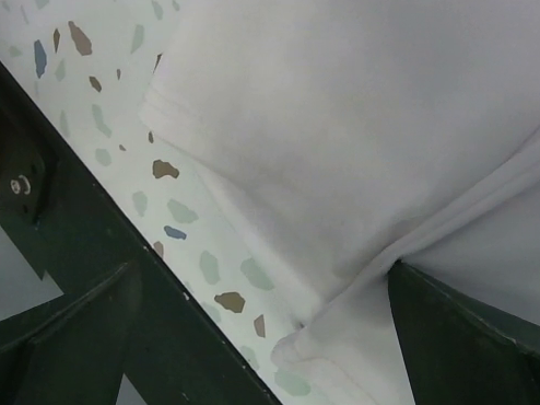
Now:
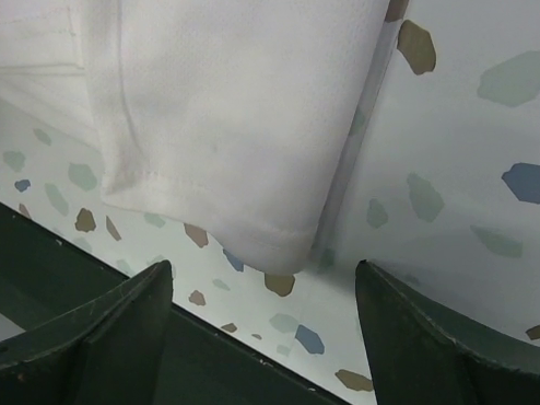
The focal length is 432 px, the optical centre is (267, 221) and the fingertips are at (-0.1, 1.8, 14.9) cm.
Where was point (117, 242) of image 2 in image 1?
[254, 336]
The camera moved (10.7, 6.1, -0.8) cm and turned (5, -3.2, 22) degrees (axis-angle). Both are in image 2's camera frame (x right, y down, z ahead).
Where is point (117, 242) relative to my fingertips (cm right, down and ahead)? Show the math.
Match in image 1: (254, 336)
Lens distortion: small
With the camera's turn undone = (254, 336) rotated by (-5, 3.2, -22) degrees = (330, 369)
Shift in x = 330 - 117 = 213 px
Pixels from centre = 330 - 267 = 63 px
Depth = (focal length × move right - pixels from centre × move ahead) / shift = (432 × 10.7 - 63 × (-0.8)) / 213 = (4622.4 - (-50.4)) / 213 = 4672.8 / 213 = 21.9 cm
Right of the camera = (x - centre x) × depth / focal length = (117 - 267) × 21.9 / 432 = -7.6 cm
Down from the camera = (y - centre y) × depth / focal length = (242 - 221) × 21.9 / 432 = 1.1 cm
Offset = (right, down, depth) - fingertips = (-7.6, 1.1, 21.9) - (-0.1, 1.8, 14.9) = (-7.5, -0.7, 7.0) cm
If I closed now, would that point be between the fingertips? no
